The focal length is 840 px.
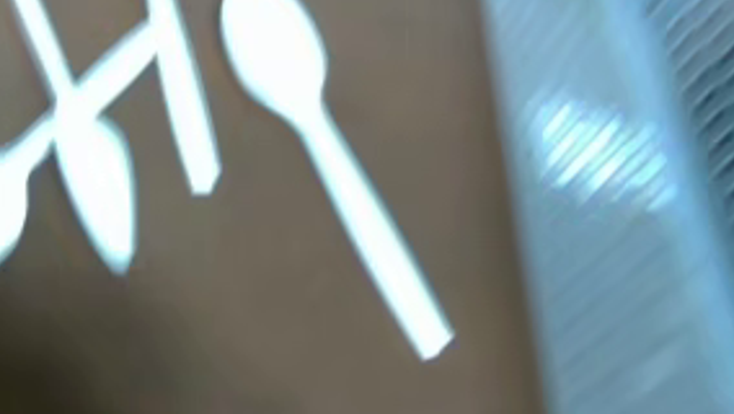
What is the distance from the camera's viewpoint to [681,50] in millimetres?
451

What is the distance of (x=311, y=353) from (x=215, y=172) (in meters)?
0.076

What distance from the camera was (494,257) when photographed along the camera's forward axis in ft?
1.134

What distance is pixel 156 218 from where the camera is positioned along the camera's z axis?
0.933ft

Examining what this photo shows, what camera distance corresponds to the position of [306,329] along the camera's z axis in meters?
0.287

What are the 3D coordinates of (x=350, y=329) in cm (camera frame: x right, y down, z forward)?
(-0.7, 4.2, 29.4)

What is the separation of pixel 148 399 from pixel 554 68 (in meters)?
0.210

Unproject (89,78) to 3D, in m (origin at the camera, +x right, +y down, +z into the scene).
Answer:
(-0.105, -0.048, 0.304)

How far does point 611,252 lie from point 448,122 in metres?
0.110

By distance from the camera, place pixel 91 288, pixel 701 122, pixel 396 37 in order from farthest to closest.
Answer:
pixel 701 122, pixel 396 37, pixel 91 288

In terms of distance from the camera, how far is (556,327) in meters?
0.322

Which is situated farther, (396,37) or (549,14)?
(396,37)

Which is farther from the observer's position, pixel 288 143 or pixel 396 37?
pixel 396 37

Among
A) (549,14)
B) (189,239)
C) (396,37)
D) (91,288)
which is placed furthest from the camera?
(396,37)

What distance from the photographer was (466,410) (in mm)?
297

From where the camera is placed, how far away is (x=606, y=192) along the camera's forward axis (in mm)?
302

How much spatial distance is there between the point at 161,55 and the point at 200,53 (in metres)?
0.017

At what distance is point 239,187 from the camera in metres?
0.308

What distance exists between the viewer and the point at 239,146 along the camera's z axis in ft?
1.048

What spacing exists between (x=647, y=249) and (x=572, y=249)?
46 millimetres

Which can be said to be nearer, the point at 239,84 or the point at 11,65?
the point at 11,65

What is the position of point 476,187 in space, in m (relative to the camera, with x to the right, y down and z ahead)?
(0.044, -0.008, 0.364)

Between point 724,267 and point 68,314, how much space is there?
28.4 cm
